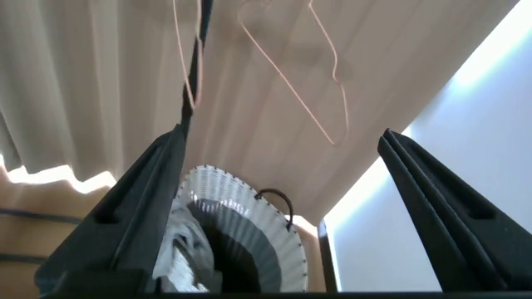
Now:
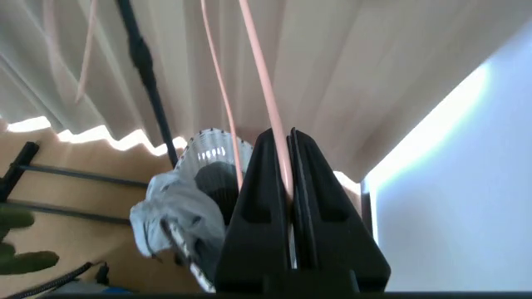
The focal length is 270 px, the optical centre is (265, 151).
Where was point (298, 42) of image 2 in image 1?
[281, 102]
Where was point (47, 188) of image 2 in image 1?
out of view
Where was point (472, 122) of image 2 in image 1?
hidden
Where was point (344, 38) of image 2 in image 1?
[314, 102]
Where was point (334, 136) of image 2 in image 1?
[296, 185]
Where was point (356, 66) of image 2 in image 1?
[320, 125]
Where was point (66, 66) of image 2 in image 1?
[59, 99]
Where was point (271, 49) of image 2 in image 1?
[258, 105]
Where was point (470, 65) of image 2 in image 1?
[400, 127]
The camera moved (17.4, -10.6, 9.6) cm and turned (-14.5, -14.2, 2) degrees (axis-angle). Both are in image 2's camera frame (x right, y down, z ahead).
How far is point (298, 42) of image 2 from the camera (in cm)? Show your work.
Same point in image 1: (281, 102)
Lens distortion: small
Without the rotation = (281, 102) rotated by (14.5, 14.2, -2) degrees = (352, 20)
Parallax in x = 352 - 298 = 54 px
Pixels from centre = 352 - 265 = 87 px
Depth = (focal length · move right - pixels from centre · move ahead) / parallax = (270 · 17.4 - 87 · 9.6) / 54 = (4698 - 835.2) / 54 = 3862.8 / 54 = 71.5 cm
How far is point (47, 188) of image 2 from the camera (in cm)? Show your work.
Same point in image 1: out of view, so can't triangulate
Depth by eye ≈ 102.7 cm
